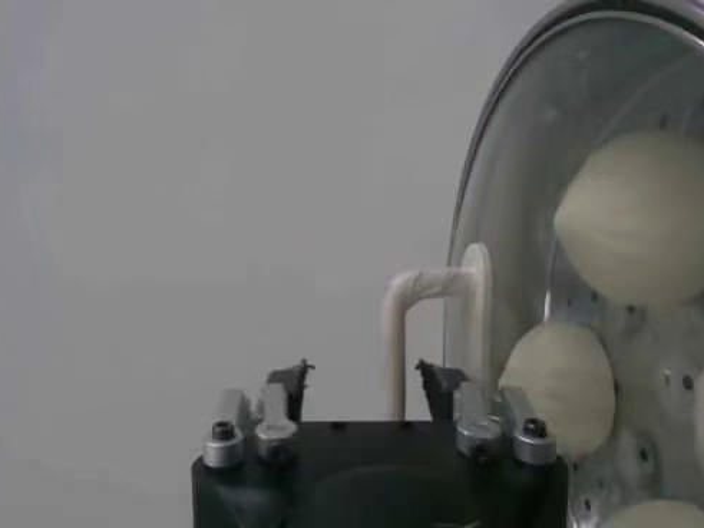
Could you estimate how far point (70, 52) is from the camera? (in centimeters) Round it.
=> About 48 cm.
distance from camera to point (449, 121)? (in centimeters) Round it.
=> About 53 cm.
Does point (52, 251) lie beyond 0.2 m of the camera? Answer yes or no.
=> Yes.
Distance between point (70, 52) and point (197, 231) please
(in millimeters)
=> About 226 mm.
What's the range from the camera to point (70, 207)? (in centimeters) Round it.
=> About 49 cm.
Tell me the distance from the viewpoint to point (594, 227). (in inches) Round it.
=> About 8 in.
